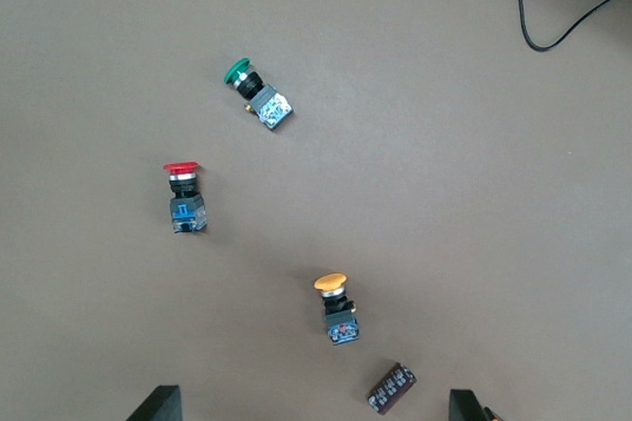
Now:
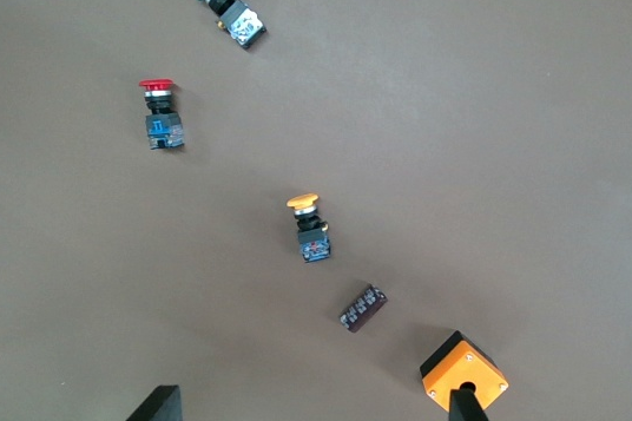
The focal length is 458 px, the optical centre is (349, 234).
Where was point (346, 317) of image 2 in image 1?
[375, 399]
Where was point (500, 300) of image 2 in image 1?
[529, 374]
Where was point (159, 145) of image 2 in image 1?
[183, 229]
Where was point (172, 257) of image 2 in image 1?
[192, 341]
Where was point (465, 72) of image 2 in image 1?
[490, 152]
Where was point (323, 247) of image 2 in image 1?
[352, 328]
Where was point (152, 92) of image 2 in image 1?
[177, 176]
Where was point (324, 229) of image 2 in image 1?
[353, 310]
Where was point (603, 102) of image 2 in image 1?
[622, 178]
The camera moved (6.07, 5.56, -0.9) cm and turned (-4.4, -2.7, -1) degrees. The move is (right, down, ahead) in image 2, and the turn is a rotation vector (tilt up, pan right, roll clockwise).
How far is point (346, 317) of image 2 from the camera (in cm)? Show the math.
Same point in image 1: (375, 399)
Lens distortion: small
Corrected for the turn = (375, 399) rotated by (4.4, 2.7, 1) degrees = (393, 361)
Parallax in x = 393 - 346 = 47 px
Pixels from centre = 393 - 349 = 44 px
Depth = (focal length * move right - pixels from centre * move ahead) / parallax = (458 * 6.07 - 44 * (-0.9)) / 47 = (2780.06 - (-39.6)) / 47 = 2819.66 / 47 = 60.0 cm
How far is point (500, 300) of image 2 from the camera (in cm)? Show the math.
Same point in image 1: (529, 374)
Lens distortion: small
Corrected for the turn = (529, 374) rotated by (4.4, 2.7, 1) degrees = (548, 342)
Parallax in x = 548 - 500 = 48 px
Pixels from centre = 548 - 349 = 199 px
Depth = (focal length * move right - pixels from centre * move ahead) / parallax = (458 * 6.07 - 199 * (-0.9)) / 48 = (2780.06 - (-179.1)) / 48 = 2959.16 / 48 = 61.6 cm
